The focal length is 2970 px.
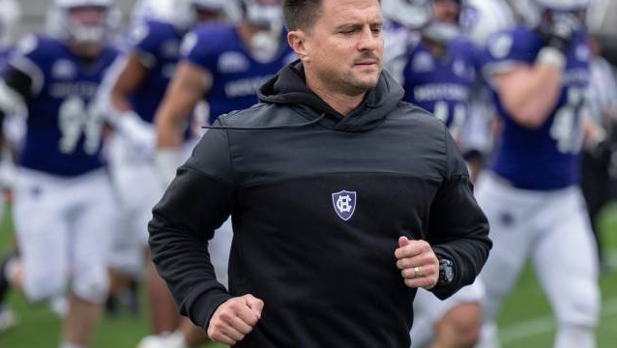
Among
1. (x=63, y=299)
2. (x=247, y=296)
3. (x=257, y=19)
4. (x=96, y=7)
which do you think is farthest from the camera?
(x=63, y=299)

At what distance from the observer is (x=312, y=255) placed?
23.6ft

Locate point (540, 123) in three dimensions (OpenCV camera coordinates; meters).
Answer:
(1.00, -0.22, 12.81)

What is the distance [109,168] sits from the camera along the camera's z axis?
16653 mm

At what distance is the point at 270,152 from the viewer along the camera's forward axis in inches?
285

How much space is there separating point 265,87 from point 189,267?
0.64 meters

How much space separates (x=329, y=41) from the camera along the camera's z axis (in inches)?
287

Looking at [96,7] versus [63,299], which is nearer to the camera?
[96,7]

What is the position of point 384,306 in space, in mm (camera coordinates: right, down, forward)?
(186, 326, 7268)

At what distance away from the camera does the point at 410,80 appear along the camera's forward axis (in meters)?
11.9

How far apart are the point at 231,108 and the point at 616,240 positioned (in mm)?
16656

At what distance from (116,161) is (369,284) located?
1063cm

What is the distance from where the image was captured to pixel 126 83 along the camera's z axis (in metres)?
15.9

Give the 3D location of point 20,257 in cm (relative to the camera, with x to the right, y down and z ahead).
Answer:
(-169, 49, 1743)

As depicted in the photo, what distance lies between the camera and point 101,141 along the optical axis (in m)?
15.7

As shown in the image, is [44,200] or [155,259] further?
[44,200]

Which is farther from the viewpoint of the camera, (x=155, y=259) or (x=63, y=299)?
(x=63, y=299)

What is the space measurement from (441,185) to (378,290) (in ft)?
1.31

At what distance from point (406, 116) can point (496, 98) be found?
19.5 ft

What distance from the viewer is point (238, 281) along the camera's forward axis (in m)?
7.41

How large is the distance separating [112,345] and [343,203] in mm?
10269

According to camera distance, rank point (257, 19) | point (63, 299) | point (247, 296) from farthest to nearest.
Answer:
point (63, 299) → point (257, 19) → point (247, 296)

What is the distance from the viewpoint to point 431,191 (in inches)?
292
